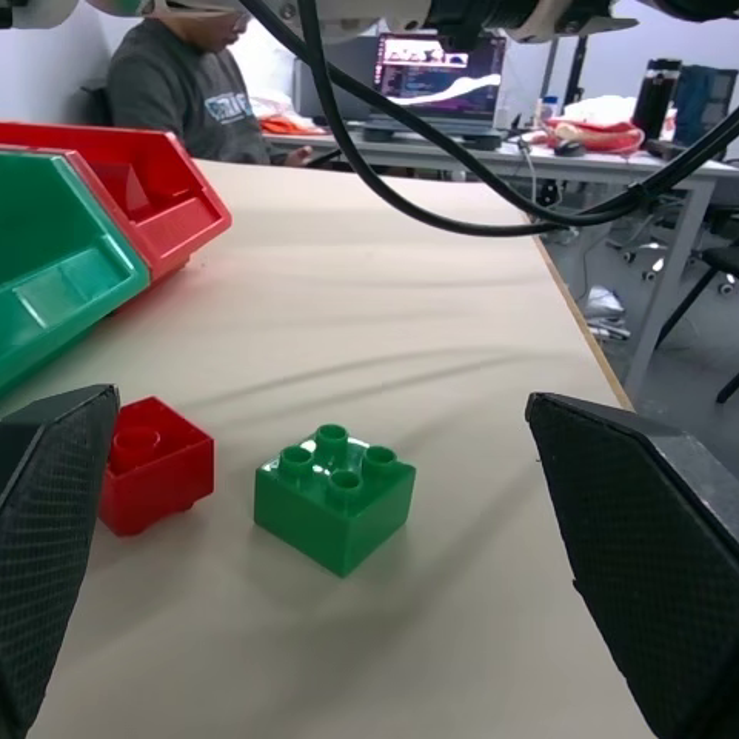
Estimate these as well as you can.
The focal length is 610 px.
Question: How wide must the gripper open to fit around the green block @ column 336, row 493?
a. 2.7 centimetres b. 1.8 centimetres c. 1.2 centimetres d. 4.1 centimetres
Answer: d

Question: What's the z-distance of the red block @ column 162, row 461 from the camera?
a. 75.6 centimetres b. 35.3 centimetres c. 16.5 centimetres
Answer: c

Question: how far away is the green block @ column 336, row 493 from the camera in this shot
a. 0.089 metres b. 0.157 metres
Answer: b

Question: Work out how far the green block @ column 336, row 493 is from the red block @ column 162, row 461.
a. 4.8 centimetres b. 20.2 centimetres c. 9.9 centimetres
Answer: a

